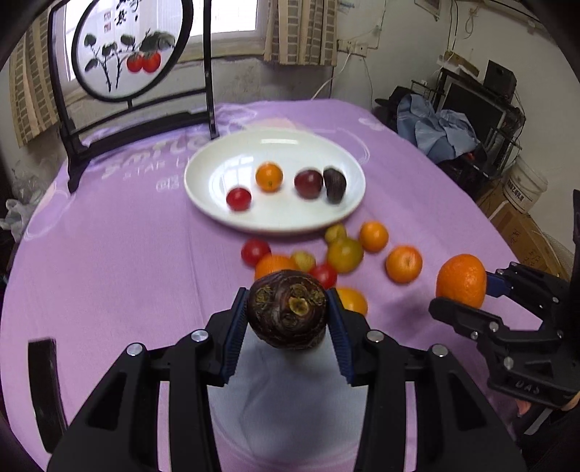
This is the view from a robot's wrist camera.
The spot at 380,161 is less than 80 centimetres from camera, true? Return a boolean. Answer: true
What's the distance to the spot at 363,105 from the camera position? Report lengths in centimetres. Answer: 112.9
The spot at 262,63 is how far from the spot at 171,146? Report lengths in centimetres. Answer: 78.3
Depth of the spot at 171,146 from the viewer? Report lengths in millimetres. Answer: 378
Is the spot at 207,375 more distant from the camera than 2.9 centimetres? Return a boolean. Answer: true
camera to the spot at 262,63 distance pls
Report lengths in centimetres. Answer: 81.0
